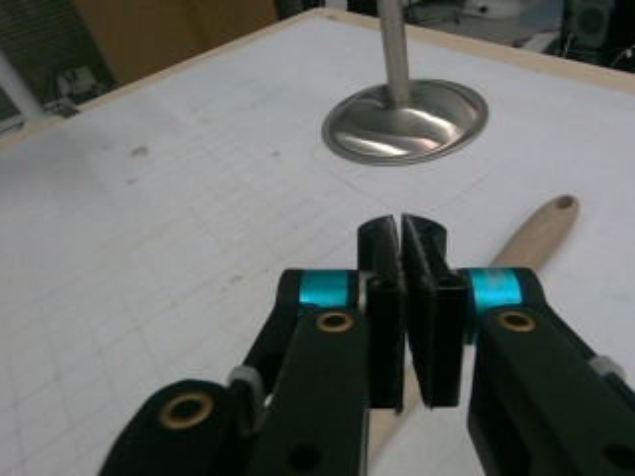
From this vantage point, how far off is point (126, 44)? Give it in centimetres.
It's roughly 181.0 centimetres from the lens.
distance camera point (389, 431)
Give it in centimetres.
About 18.8 centimetres from the camera.
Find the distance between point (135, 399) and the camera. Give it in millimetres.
Its depth is about 235 millimetres.
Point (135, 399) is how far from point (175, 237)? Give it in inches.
I'd say 5.1 inches.
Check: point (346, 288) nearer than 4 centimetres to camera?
Nope.
